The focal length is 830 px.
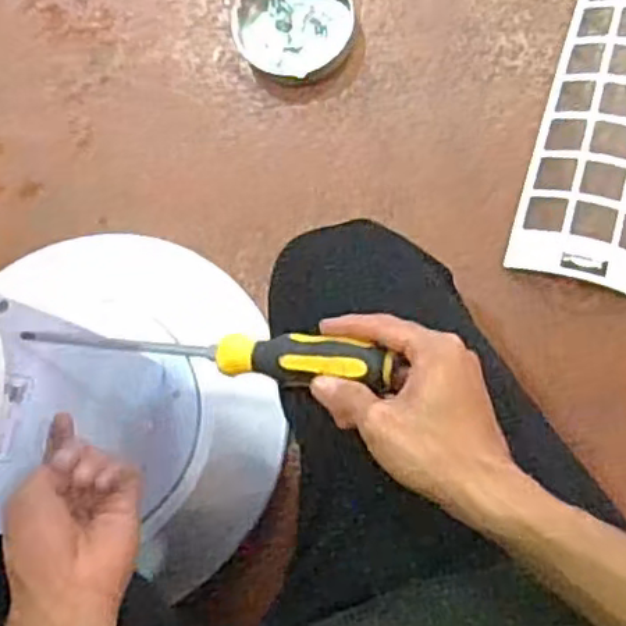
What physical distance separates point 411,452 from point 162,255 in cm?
44.8

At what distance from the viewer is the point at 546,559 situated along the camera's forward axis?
1.344 ft

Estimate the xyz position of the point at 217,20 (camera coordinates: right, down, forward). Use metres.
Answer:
(-0.096, -0.302, 0.858)

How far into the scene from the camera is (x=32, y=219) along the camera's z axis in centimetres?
85.0

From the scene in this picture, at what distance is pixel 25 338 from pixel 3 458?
0.08 metres

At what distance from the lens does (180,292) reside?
78.3cm

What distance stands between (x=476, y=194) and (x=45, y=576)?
48.2cm

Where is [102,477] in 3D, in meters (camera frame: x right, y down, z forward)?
(-0.129, 0.102, 0.560)

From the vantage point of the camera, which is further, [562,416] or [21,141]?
[21,141]

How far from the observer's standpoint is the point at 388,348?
0.47 metres

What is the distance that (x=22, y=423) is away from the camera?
0.61m

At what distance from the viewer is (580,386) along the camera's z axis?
2.461ft

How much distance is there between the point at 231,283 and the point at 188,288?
1.57 inches

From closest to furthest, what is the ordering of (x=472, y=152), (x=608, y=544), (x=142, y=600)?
1. (x=608, y=544)
2. (x=142, y=600)
3. (x=472, y=152)

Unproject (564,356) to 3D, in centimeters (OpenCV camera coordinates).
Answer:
(23.4, 4.1, 75.5)

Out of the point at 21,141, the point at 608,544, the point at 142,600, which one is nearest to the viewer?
the point at 608,544

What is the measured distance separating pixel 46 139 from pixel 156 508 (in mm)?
385

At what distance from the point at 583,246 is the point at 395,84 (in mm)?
249

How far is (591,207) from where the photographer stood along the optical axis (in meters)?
0.73

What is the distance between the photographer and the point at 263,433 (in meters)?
0.77

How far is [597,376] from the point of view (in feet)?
2.45

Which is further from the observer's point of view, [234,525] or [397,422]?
[234,525]

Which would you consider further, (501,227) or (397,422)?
(501,227)
